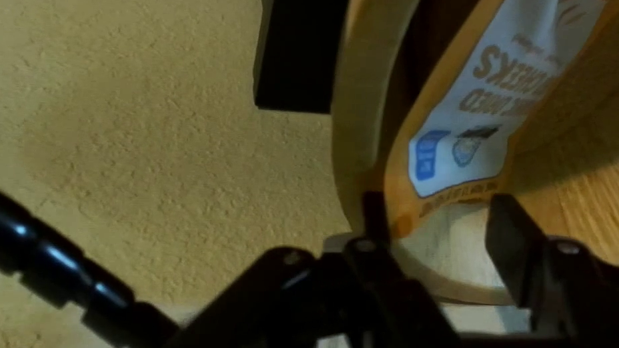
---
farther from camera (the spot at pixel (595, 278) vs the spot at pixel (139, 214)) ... spot at pixel (139, 214)
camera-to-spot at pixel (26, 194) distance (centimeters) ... 25
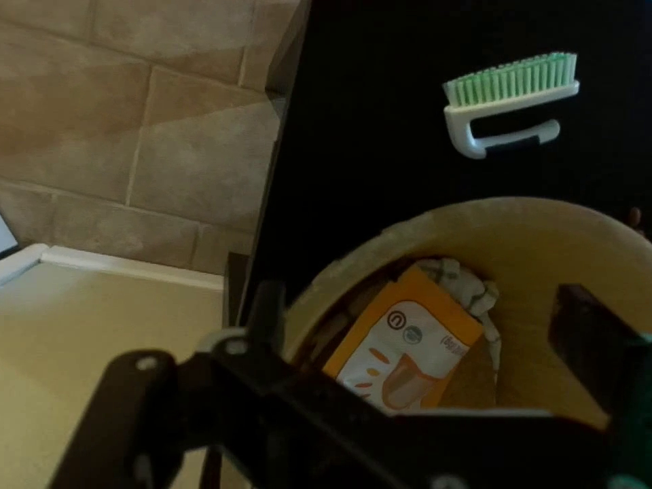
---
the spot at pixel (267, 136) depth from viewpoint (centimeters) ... 110
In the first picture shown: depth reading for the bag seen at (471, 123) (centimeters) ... 18
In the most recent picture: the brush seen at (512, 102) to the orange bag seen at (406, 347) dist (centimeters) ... 22
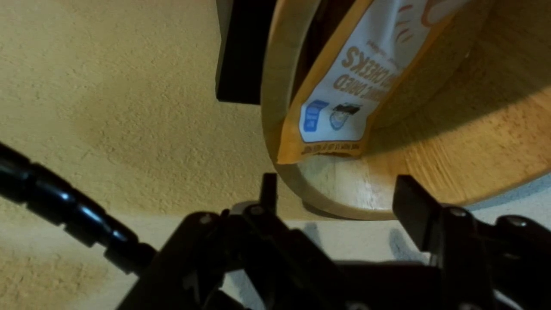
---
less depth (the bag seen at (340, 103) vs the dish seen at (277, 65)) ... dish
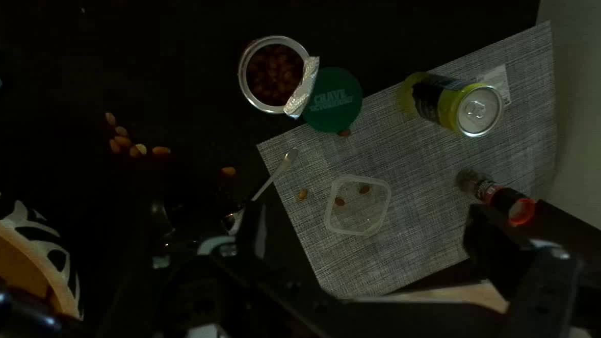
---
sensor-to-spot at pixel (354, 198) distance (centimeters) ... 56
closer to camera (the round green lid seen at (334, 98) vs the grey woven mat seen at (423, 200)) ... round green lid
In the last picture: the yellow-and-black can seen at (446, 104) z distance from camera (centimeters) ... 40
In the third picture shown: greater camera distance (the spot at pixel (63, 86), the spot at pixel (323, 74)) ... spot at pixel (63, 86)
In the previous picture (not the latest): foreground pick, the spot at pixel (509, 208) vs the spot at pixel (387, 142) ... spot at pixel (387, 142)
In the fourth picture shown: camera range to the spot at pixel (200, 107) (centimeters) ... 48
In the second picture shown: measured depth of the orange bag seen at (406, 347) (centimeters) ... 30
